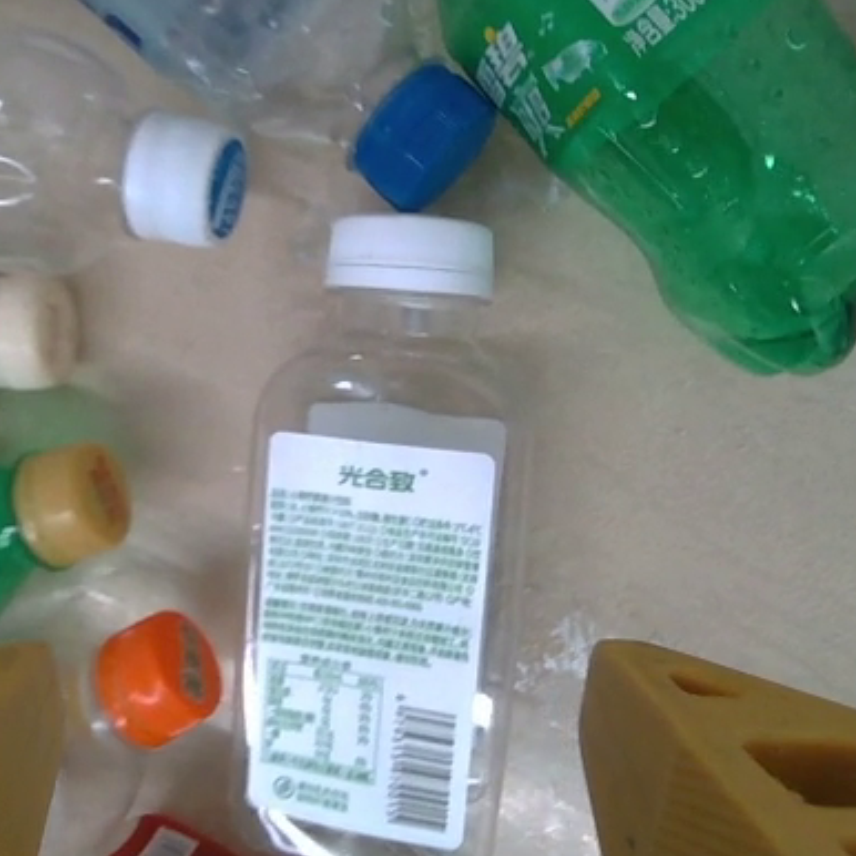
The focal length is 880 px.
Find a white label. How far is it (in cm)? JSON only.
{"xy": [378, 661], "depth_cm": 20.1}
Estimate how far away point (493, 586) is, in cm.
19.7
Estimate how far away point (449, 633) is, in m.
0.20
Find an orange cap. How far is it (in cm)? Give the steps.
Location: (160, 677)
Edge pixels: (103, 711), (212, 648)
Span in the image = sqrt((212 - 103)^2 + (711 - 648)^2) = 126 px
Actual span ≈ 3.1 cm
Distance from the camera = focal length * actual span / span in the image = 880 * 3.1 / 126 = 21.7 cm
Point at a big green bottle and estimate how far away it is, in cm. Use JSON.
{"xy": [721, 107], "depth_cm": 16.3}
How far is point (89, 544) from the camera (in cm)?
22.2
